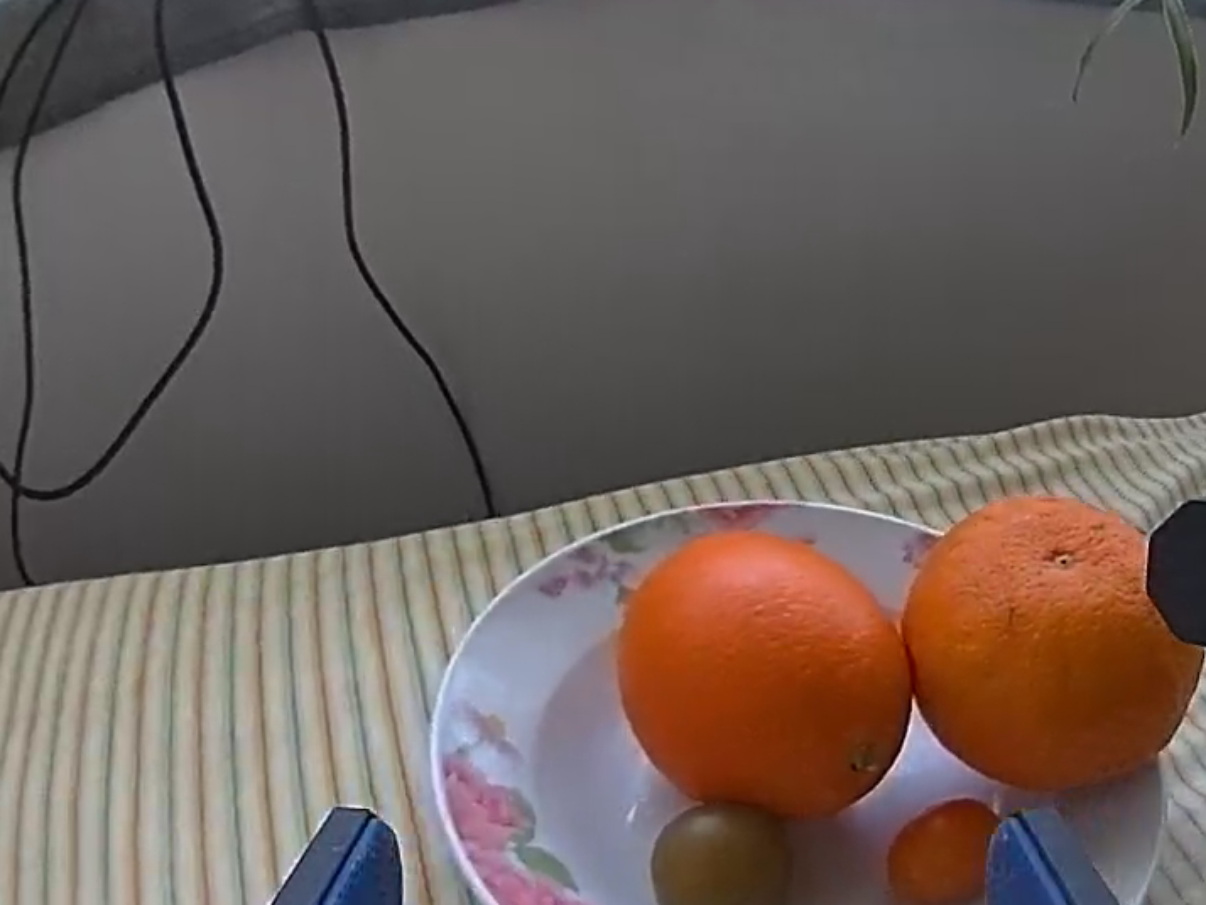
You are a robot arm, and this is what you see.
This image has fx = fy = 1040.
### Horizontally speaking, is the small orange fruit near [934, 865] between the green fruit near [718, 865] and the right edge of the image?
yes

### Scanning the photo bottom row first and moving up, which gets encountered earlier, the small orange fruit near [934, 865] or the large orange near [765, 676]?
the small orange fruit

### Asked which side of the green fruit near [718, 865] the small orange fruit near [934, 865] is on, which answer would be the truth, right or left?
right

### In a coordinate system for this image where y increases upward, would the small orange fruit near [934, 865] get a lower y value than the large orange near [765, 676]?
yes

